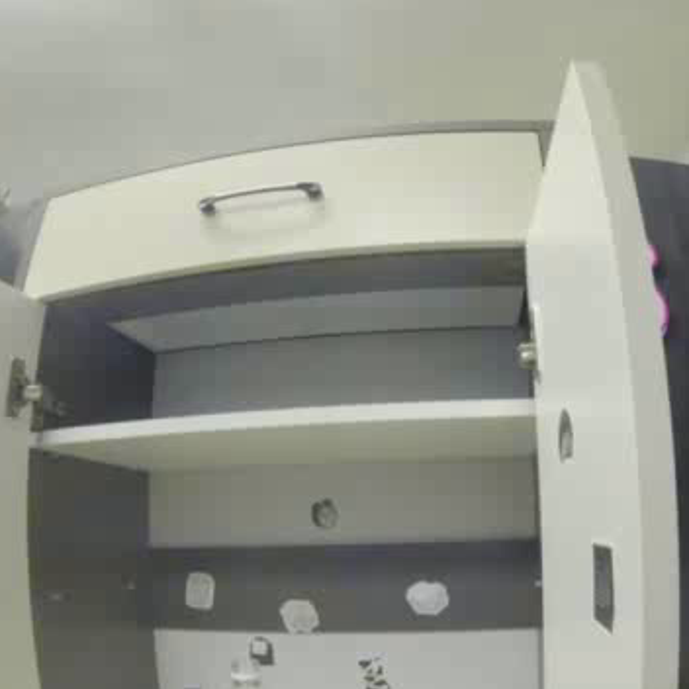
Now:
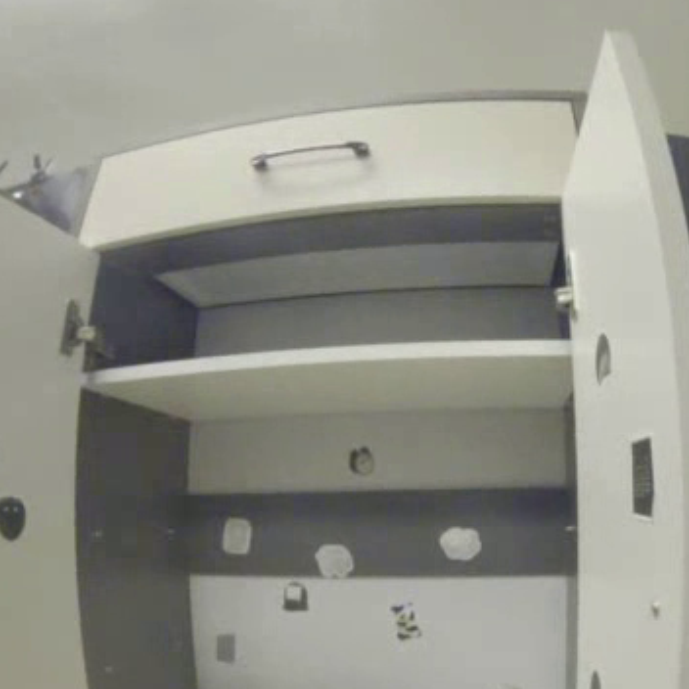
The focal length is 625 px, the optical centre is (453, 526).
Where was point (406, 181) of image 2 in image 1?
[360, 225]
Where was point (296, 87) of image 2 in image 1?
[265, 110]
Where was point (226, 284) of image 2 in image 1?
[181, 330]
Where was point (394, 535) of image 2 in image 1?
[360, 589]
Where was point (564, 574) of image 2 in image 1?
[531, 627]
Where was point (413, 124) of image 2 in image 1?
[370, 162]
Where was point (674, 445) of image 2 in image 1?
[633, 558]
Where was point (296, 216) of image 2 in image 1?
[246, 265]
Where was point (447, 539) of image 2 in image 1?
[413, 593]
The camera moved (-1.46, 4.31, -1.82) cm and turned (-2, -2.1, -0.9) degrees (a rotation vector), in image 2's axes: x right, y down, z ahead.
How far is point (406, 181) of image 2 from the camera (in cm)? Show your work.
Same point in image 1: (360, 225)
Lens distortion: too large to triangulate
Depth ≈ 47.8 cm
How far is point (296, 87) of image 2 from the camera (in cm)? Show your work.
Same point in image 1: (265, 110)
Lens distortion: too large to triangulate
Depth ≈ 160.9 cm
